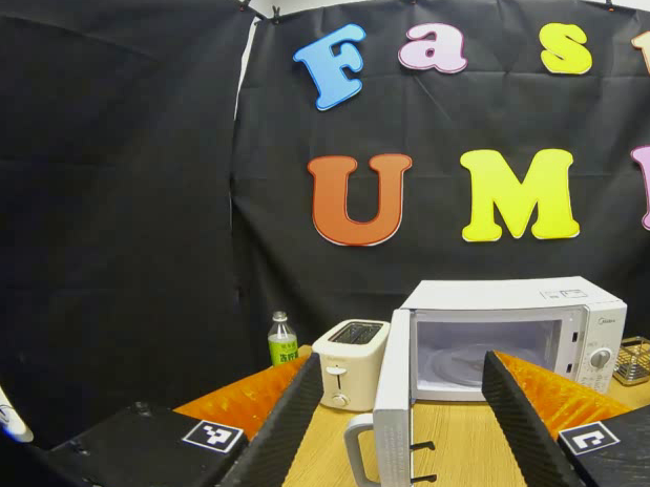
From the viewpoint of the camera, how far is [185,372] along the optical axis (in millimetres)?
853

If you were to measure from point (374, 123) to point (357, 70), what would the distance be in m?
0.225

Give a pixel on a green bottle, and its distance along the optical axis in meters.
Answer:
[282, 339], 0.635 meters

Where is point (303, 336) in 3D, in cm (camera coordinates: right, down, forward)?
(-7.7, 32.8, 102.0)

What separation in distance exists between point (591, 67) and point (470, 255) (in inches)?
31.22

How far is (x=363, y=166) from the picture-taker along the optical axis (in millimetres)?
936

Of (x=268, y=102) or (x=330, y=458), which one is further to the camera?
(x=268, y=102)

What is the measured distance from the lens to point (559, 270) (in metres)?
0.747

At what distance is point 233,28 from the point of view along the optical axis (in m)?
0.924

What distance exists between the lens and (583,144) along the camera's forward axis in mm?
698

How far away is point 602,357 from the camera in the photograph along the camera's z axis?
38.3 centimetres

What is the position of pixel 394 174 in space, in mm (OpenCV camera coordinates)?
(190, -218, 904)

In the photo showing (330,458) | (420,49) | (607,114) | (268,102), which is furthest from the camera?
(268,102)

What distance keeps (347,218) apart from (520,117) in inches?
23.85

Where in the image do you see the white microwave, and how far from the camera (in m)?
(518, 330), 0.576 m

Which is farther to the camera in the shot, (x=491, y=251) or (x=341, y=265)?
(x=341, y=265)

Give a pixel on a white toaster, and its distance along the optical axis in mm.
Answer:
[347,362], 544 mm

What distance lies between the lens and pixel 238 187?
100.0cm

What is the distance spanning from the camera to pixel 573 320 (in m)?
0.422

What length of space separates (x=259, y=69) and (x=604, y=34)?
121.2cm
